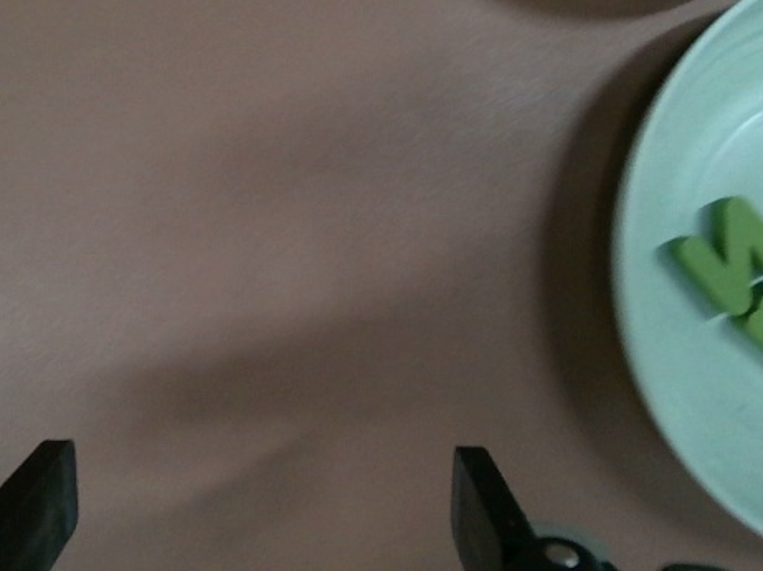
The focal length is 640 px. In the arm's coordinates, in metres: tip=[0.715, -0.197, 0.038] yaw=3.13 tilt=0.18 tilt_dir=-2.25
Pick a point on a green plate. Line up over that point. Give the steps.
Green plate: pixel (739, 116)
Where the gripper would land: (259, 435)
Error right in the picture ≈ 0.166 m
Error up in the picture ≈ 0.102 m
Picture right, in the arm's axes = (cos(yaw), sin(yaw)) = (cos(3.13), sin(3.13)) = (-1.000, 0.012)
Picture up, in the arm's axes = (-sin(yaw), cos(yaw)) = (-0.012, -1.000)
Move = error right · picture right + error up · picture up = 0.166 · (-1.000, 0.012) + 0.102 · (-0.012, -1.000) = (-0.167, -0.100) m
Target = tip + move = (0.715, -0.197) + (-0.167, -0.100) = (0.548, -0.297) m
Length of the move = √((-0.167)² + (-0.100)²) = 0.195 m
Already lined up (within 0.02 m)? 0.195 ≥ 0.02, so no
